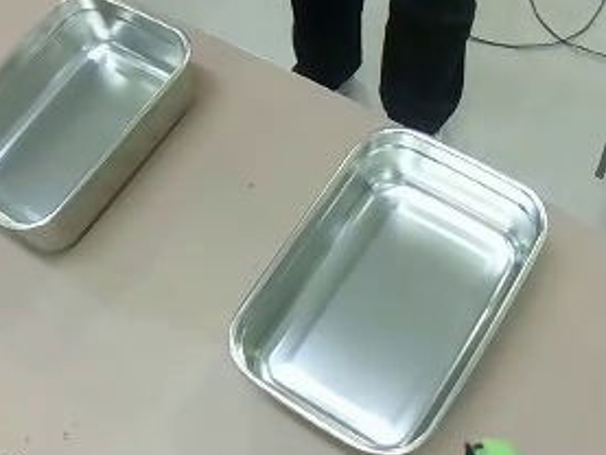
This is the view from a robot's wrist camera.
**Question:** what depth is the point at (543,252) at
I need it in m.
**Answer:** about 0.49 metres

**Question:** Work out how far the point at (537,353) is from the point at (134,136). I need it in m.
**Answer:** about 0.29 metres

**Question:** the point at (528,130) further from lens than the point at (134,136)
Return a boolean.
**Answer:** true

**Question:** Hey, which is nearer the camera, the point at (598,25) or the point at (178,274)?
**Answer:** the point at (178,274)

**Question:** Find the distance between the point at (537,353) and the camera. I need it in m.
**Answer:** about 0.46 metres

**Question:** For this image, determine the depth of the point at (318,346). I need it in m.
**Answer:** about 0.48 metres

